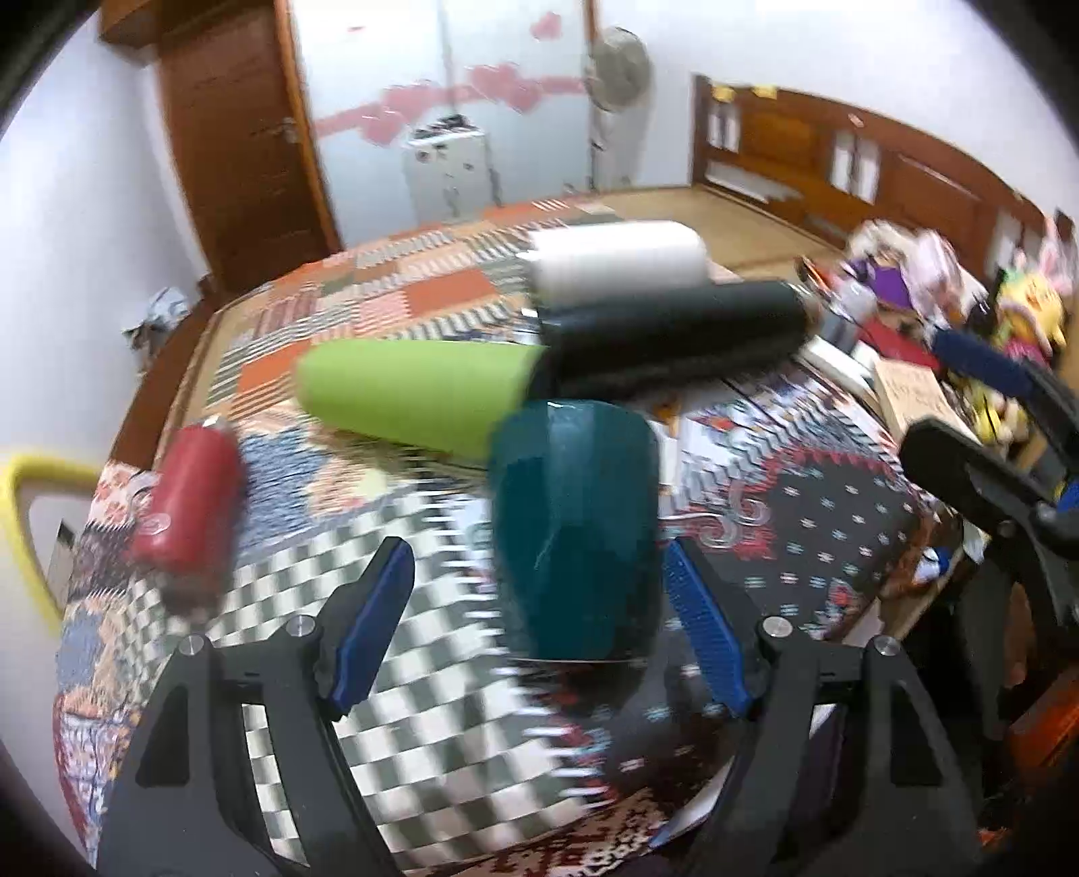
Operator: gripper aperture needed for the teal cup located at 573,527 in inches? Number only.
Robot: 2.1
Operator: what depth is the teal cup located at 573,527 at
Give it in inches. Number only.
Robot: 4.6
